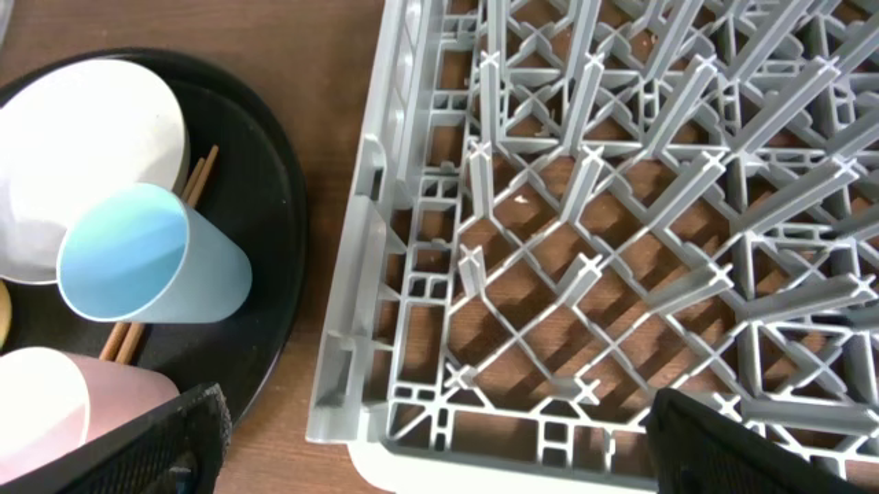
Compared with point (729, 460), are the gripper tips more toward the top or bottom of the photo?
top
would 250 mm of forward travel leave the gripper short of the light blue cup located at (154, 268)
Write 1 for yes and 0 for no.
0
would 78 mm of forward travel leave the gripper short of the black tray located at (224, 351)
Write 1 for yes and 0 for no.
1
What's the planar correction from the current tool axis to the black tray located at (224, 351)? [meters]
0.143 left, then 0.118 down
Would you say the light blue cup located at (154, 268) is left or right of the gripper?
left
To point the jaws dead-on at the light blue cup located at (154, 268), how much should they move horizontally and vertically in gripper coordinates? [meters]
0.181 left, then 0.060 down
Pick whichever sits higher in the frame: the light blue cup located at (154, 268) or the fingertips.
the light blue cup located at (154, 268)
